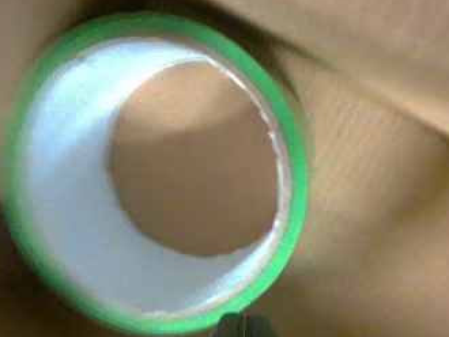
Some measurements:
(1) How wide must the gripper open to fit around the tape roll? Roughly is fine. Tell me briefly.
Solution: Width-wise, the tape roll comes in at 9 centimeters.
